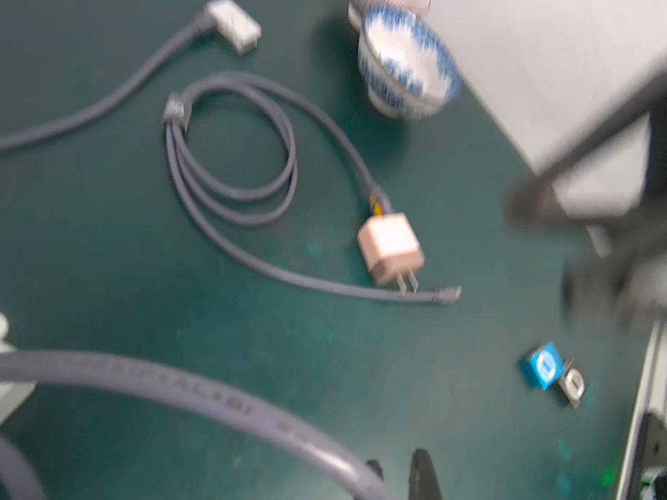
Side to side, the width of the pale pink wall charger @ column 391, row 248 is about 0.047m.
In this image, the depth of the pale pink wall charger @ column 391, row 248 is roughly 0.293m.
